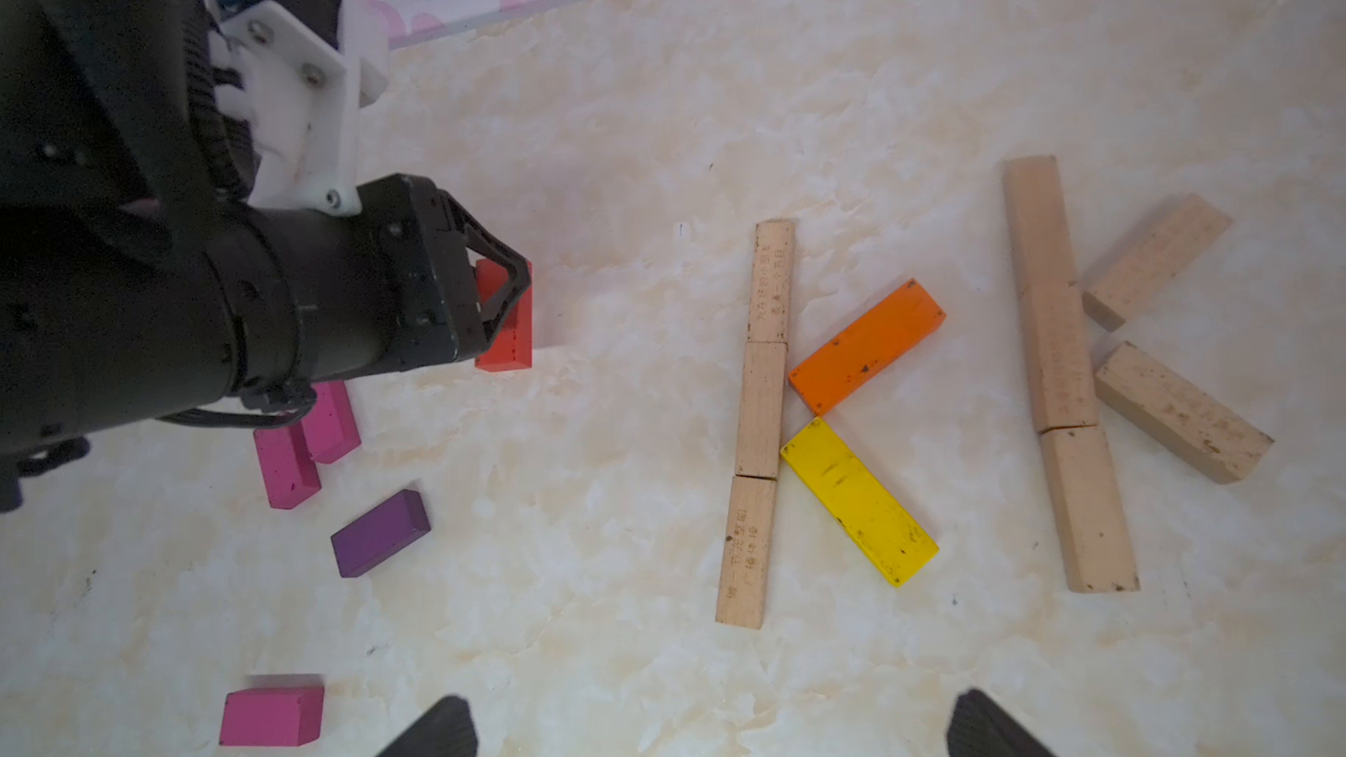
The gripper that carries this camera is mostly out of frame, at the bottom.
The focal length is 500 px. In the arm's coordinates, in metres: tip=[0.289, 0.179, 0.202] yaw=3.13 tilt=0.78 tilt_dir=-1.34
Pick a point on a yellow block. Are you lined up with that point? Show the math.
Yellow block: at (867, 511)
Going straight down, the gripper lands at: (781, 642)
Offset right in the image ≈ 0.049 m
Offset up in the image ≈ 0.064 m
Image right, in the arm's axes = (cos(yaw), sin(yaw)) = (cos(3.13), sin(3.13)) = (-1.000, 0.012)
Image up, in the arm's axes = (-sin(yaw), cos(yaw)) = (-0.012, -1.000)
Move = offset right × image right + offset up × image up = 0.049 × (-1.000, 0.012) + 0.064 × (-0.012, -1.000) = (-0.050, -0.063) m
New position = tip + move = (0.289, 0.179) + (-0.050, -0.063) = (0.239, 0.116) m
Length of the move = √((-0.050)² + (-0.063)²) = 0.080 m
Lined up (within 0.02 m)? 0.080 ≥ 0.02, so no
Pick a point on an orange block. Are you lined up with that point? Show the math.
Orange block: at (897, 324)
Going straight down, the gripper lands at: (781, 642)
Offset right in the image ≈ 0.073 m
Offset up in the image ≈ 0.163 m
Image right, in the arm's axes = (cos(yaw), sin(yaw)) = (cos(3.13), sin(3.13)) = (-1.000, 0.012)
Image up, in the arm's axes = (-sin(yaw), cos(yaw)) = (-0.012, -1.000)
Move = offset right × image right + offset up × image up = 0.073 × (-1.000, 0.012) + 0.163 × (-0.012, -1.000) = (-0.075, -0.162) m
New position = tip + move = (0.289, 0.179) + (-0.075, -0.162) = (0.214, 0.017) m
Length of the move = √((-0.075)² + (-0.162)²) = 0.179 m
Lined up (within 0.02 m)? 0.179 ≥ 0.02, so no
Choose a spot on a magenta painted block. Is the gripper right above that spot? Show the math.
Magenta painted block: at (268, 718)
Going straight down, the gripper lands at: (781, 642)
Offset right in the image ≈ -0.316 m
Offset up in the image ≈ -0.049 m
Image right, in the arm's axes = (cos(yaw), sin(yaw)) = (cos(3.13), sin(3.13)) = (-1.000, 0.012)
Image up, in the arm's axes = (-sin(yaw), cos(yaw)) = (-0.012, -1.000)
Move = offset right × image right + offset up × image up = -0.316 × (-1.000, 0.012) + (-0.049) × (-0.012, -1.000) = (0.317, 0.045) m
New position = tip + move = (0.289, 0.179) + (0.317, 0.045) = (0.606, 0.224) m
Length of the move = √(0.317² + 0.045²) = 0.320 m
Lined up (within 0.02 m)? 0.320 ≥ 0.02, so no
